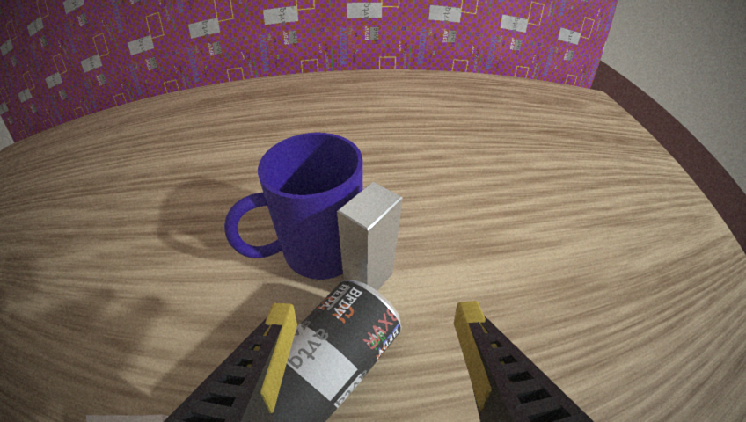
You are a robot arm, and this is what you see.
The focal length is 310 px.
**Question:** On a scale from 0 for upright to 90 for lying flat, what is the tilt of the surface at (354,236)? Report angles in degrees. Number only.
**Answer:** 0

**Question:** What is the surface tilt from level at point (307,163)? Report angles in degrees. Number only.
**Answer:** 90

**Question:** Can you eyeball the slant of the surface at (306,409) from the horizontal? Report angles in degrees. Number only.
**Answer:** 41

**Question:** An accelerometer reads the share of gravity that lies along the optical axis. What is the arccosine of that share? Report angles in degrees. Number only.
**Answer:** 43

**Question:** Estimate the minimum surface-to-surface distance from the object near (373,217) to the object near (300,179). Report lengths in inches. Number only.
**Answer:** 0.3

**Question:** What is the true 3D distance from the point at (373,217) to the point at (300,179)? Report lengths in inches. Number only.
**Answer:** 4.1

